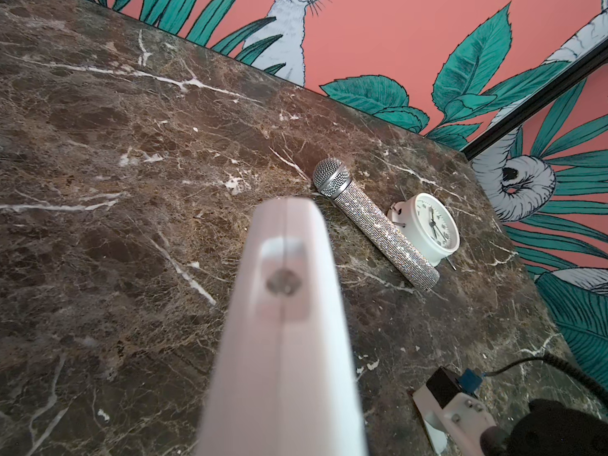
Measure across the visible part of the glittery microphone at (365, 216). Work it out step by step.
Real span ≈ 23.2 cm
Edges: (318, 163), (429, 288)
Span in pixels = √((429 − 318)² + (288 − 163)²) = 167 px
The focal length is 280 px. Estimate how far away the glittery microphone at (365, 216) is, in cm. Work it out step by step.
Distance = focal length × real span / span in pixels = 280 × 23.2 / 167 = 38.9 cm
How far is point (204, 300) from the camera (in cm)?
26.8
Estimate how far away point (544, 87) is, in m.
0.704
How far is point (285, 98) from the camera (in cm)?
48.9
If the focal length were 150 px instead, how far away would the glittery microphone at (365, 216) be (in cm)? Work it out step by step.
Distance = focal length × real span / span in pixels = 150 × 23.2 / 167 = 20.8 cm
